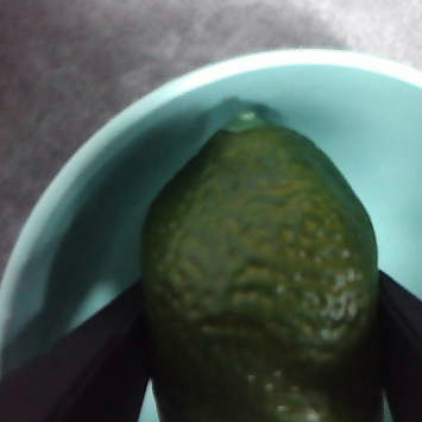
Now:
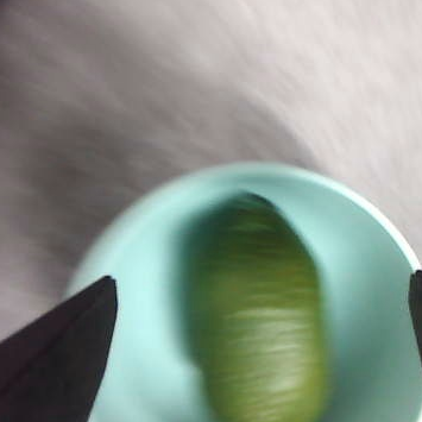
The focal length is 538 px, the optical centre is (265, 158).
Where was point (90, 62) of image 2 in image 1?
out of view
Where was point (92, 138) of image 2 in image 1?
[67, 45]
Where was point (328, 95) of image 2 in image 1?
out of view
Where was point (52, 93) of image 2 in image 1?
out of view
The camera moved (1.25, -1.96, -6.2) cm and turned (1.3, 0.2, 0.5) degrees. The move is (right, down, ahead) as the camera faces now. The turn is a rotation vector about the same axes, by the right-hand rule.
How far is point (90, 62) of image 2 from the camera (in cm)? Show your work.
In image 1: out of view, so can't triangulate
Depth by eye ≈ 21.3 cm
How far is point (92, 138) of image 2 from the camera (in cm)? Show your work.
In image 1: (67, 45)
Lens distortion: small
Corrected for the turn = (67, 45) rotated by (-1.3, -0.2, -0.5) degrees = (65, 59)
Disparity in y = 59 - 138 = -79 px
Pixels from centre = 59 - 158 = -99 px
Depth = (focal length × move down - pixels from centre × move ahead) / disparity = (538 × (-1.96) - (-99) × (-6.2)) / (-79) = (-1054.48 - 613.8) / (-79) = -1668.28 / (-79) = 21.1 cm
